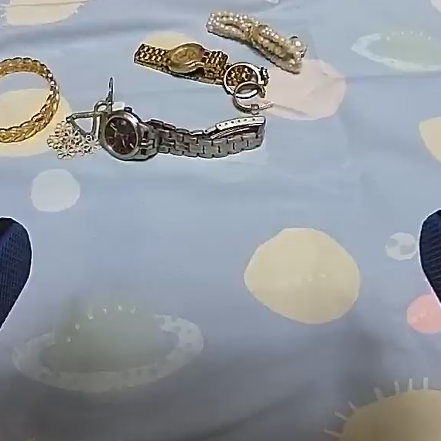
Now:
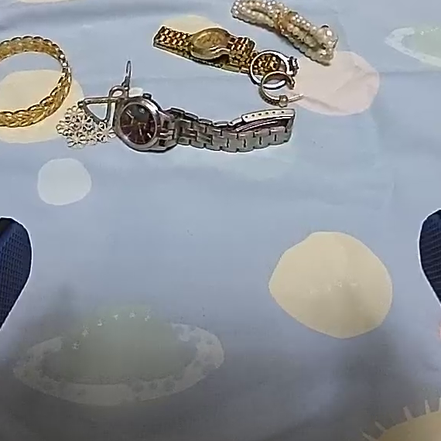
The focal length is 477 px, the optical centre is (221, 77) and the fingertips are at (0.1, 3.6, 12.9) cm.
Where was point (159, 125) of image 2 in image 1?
[140, 136]
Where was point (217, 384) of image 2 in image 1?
[198, 369]
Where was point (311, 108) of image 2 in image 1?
[281, 114]
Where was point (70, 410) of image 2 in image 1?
[64, 397]
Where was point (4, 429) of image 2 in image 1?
[3, 419]
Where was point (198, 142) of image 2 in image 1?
[177, 150]
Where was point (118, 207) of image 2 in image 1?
[105, 212]
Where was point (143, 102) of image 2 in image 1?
[125, 115]
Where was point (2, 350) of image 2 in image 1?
[3, 346]
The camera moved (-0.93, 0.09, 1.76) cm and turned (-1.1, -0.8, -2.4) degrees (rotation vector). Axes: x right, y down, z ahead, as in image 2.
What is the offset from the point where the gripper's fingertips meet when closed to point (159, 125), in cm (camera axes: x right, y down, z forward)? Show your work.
Same point in image 1: (140, 136)
Lens distortion: too large to triangulate
Estimated depth ~ 20.4 cm
Right of the camera = (x - centre x) * depth / focal length = (159 - 221) * 20.4 / 477 = -2.7 cm
Down from the camera = (y - centre y) * depth / focal length = (125 - 77) * 20.4 / 477 = 2.1 cm
Offset = (right, down, depth) - fingertips = (-2.7, 2.1, 20.4) - (0.1, 3.6, 12.9) = (-2.8, -1.5, 7.5) cm
Between the fingers? no
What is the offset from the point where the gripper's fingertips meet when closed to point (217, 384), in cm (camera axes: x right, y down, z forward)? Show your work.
Same point in image 1: (198, 369)
Lens distortion: too large to triangulate
Estimated depth ~ 13.9 cm
Right of the camera ~ -0.1 cm
Down from the camera ~ 10.5 cm
Offset = (right, down, depth) - fingertips = (-0.1, 10.5, 13.9) - (0.1, 3.6, 12.9) = (-0.2, 6.9, 1.0) cm
Between the fingers? no
